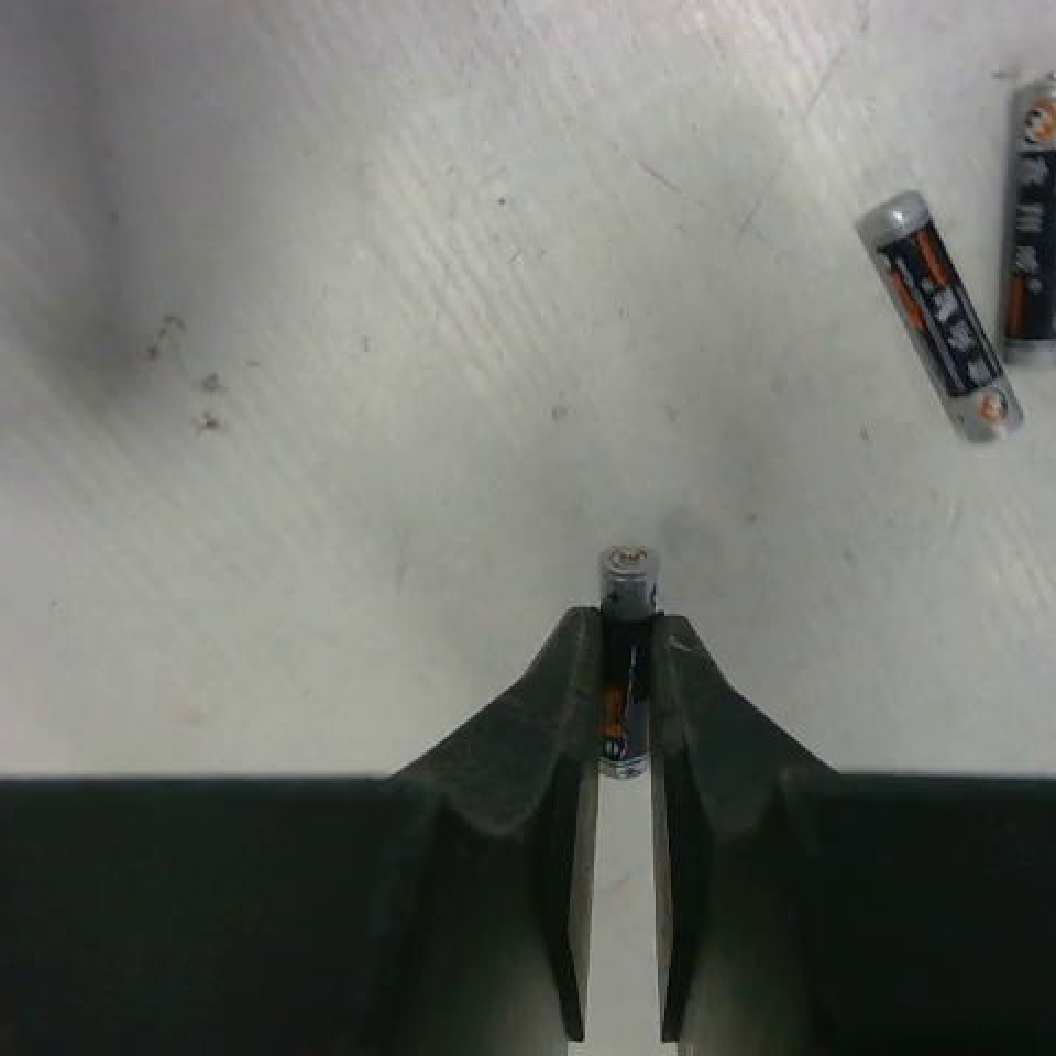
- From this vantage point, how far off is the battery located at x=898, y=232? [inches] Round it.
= 5
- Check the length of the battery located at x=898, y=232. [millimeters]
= 42
